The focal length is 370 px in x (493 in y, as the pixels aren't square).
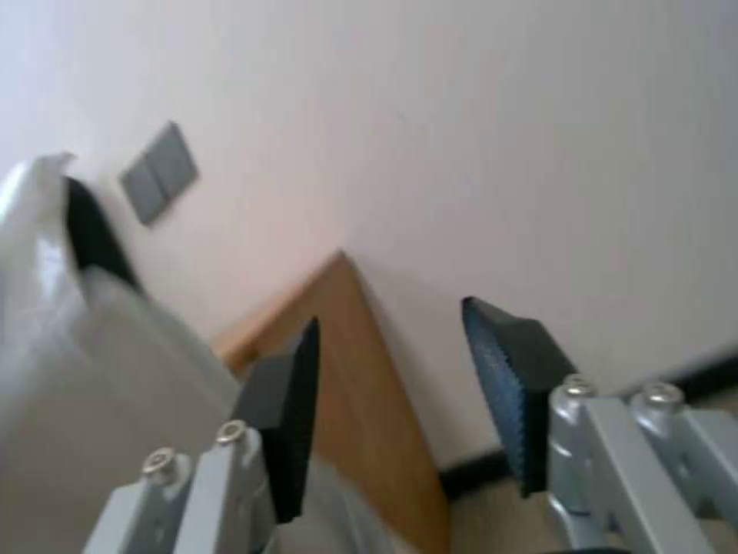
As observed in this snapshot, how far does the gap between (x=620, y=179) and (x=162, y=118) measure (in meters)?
0.837

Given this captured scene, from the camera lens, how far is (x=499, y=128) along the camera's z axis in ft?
1.969

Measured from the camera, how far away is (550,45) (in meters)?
0.556

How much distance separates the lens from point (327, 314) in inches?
22.48

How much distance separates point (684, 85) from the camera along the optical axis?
1.724 feet

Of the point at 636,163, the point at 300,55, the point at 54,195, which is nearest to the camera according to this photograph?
the point at 636,163

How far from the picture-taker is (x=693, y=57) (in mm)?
516

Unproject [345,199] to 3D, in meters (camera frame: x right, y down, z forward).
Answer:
(-0.045, -0.111, 0.695)

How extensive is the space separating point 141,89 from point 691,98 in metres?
0.951

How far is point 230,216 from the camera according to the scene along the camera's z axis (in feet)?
2.513

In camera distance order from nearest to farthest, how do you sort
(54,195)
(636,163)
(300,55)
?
(636,163), (300,55), (54,195)

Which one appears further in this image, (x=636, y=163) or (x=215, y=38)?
(x=215, y=38)

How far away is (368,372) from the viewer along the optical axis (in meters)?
0.640

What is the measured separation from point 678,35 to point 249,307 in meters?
0.799

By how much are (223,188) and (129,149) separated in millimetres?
229

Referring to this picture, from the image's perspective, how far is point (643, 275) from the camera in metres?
0.595

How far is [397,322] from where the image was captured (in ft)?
2.375

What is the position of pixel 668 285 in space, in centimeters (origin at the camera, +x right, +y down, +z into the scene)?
(47.3, 0.7, 58.9)

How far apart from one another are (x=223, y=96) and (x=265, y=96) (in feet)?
0.293

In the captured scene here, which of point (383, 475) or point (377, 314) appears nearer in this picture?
point (383, 475)

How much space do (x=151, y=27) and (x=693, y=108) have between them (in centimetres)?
92.1

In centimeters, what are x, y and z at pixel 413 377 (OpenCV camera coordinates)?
(8.7, 14.5, 74.4)

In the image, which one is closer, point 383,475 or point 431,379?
point 383,475
